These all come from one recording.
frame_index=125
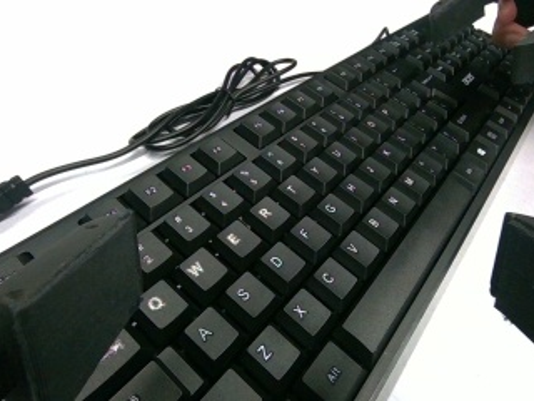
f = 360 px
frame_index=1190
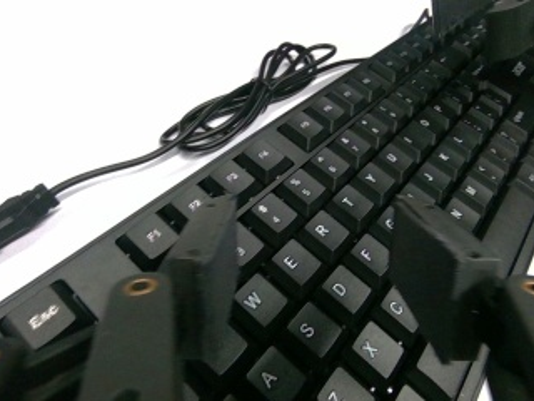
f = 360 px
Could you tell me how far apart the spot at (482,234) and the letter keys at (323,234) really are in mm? Around 75 millimeters
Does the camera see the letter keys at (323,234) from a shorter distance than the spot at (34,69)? Yep
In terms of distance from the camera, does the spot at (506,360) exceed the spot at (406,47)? Nope
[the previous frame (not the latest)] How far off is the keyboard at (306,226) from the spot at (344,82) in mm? Around 122 millimeters
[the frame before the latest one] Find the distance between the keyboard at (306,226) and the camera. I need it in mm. Around 154 millimeters
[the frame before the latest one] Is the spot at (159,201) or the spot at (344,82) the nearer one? The spot at (159,201)
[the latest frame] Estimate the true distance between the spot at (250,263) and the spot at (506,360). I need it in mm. Around 80 millimeters
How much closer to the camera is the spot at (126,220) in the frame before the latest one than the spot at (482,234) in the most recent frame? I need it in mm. 73 millimeters
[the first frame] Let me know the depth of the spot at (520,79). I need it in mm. Around 181 millimeters
